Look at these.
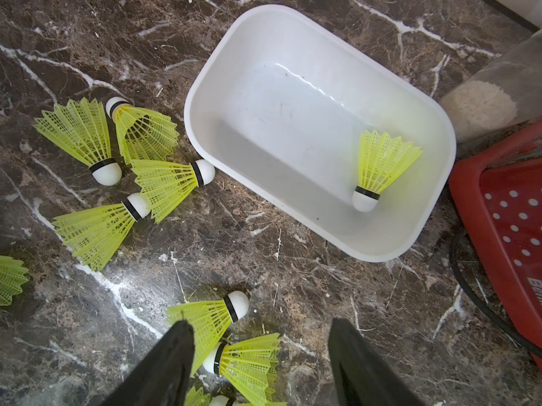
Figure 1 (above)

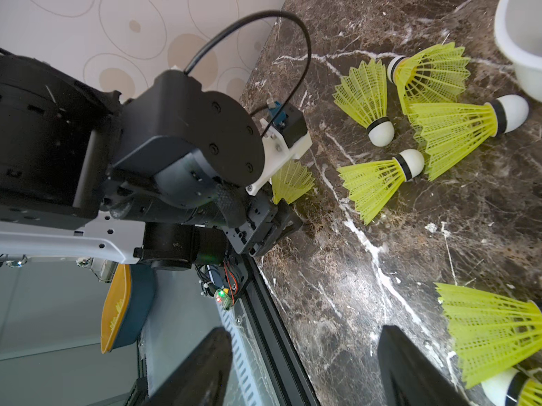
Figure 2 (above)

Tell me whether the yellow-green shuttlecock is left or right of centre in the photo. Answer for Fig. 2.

right

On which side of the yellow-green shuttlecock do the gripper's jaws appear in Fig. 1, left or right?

right

